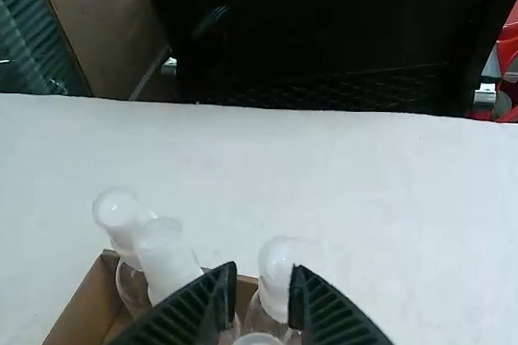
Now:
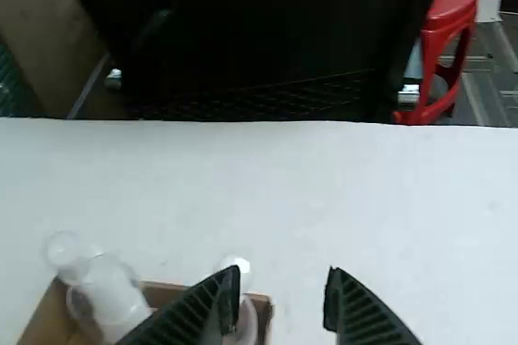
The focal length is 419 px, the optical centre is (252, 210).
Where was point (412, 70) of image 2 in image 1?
[490, 68]
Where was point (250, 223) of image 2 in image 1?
[310, 212]
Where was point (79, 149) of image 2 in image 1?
[133, 127]
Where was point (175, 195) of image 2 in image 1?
[229, 178]
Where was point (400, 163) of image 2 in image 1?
[485, 158]
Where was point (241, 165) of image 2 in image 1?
[302, 151]
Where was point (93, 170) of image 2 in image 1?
[146, 149]
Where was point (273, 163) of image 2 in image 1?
[337, 151]
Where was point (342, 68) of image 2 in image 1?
[414, 61]
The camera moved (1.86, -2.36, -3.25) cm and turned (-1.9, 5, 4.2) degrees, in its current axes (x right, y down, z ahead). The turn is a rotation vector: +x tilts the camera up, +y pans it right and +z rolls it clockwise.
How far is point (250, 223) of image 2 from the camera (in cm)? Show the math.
In image 1: (310, 212)
Lens distortion: small
Without the rotation = (310, 212) rotated by (1.9, -5, -4.2) degrees = (273, 195)
Parallax in y = 195 - 223 = -28 px
Pixels from centre = 195 - 210 = -15 px
Depth = (focal length * move down - pixels from centre * move ahead) / parallax = (419 * (-2.36) - (-15) * (-3.25)) / (-28) = (-988.84 - 48.75) / (-28) = -1037.59 / (-28) = 37.1 cm
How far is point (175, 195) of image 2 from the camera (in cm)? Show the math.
In image 1: (229, 178)
Lens distortion: small
Without the rotation = (229, 178) rotated by (1.9, -5, -4.2) degrees = (189, 167)
Parallax in y = 167 - 195 = -28 px
Pixels from centre = 167 - 210 = -43 px
Depth = (focal length * move down - pixels from centre * move ahead) / parallax = (419 * (-2.36) - (-43) * (-3.25)) / (-28) = (-988.84 - 139.75) / (-28) = -1128.59 / (-28) = 40.3 cm
